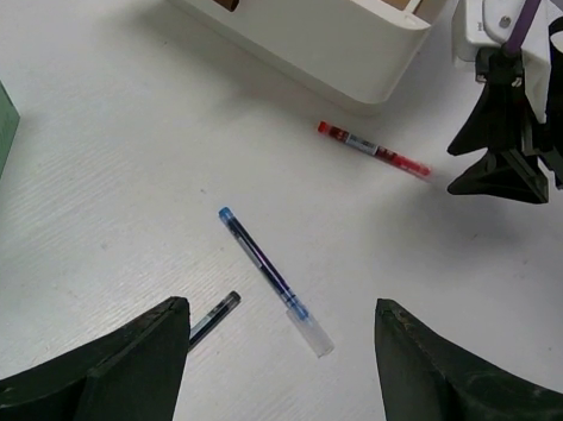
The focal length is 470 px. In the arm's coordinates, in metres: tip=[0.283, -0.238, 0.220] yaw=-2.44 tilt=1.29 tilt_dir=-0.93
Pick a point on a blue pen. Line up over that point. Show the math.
Blue pen: pixel (304, 321)
Where the gripper would land: (224, 389)
Gap right in the image: about 0.059 m
Gap up in the image: about 0.053 m
Image right, in the arm's axes = (cos(yaw), sin(yaw)) = (cos(-2.44), sin(-2.44)) = (-0.764, -0.645)
Image up, in the arm's axes = (-sin(yaw), cos(yaw)) = (0.645, -0.764)
Move = gap right * image right + gap up * image up = 0.059 * (-0.764, -0.645) + 0.053 * (0.645, -0.764) = (-0.011, -0.079) m
New position = tip + move = (0.283, -0.238) + (-0.011, -0.079) = (0.272, -0.317) m
Distance to move = sqrt((-0.011)^2 + (-0.079)^2) = 0.080 m
Already lined up (within 0.02 m)? 0.080 >= 0.02, so no
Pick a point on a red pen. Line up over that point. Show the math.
Red pen: pixel (389, 156)
Where the gripper would land: (224, 389)
Gap right in the image: about 0.138 m
Gap up in the image: about 0.215 m
Image right, in the arm's axes = (cos(yaw), sin(yaw)) = (cos(-2.44), sin(-2.44)) = (-0.764, -0.645)
Image up, in the arm's axes = (-sin(yaw), cos(yaw)) = (0.645, -0.764)
Move = gap right * image right + gap up * image up = 0.138 * (-0.764, -0.645) + 0.215 * (0.645, -0.764) = (0.033, -0.253) m
New position = tip + move = (0.283, -0.238) + (0.033, -0.253) = (0.316, -0.491) m
Distance to move = sqrt(0.033^2 + (-0.253)^2) = 0.255 m
Already lined up (within 0.02 m)? 0.255 >= 0.02, so no
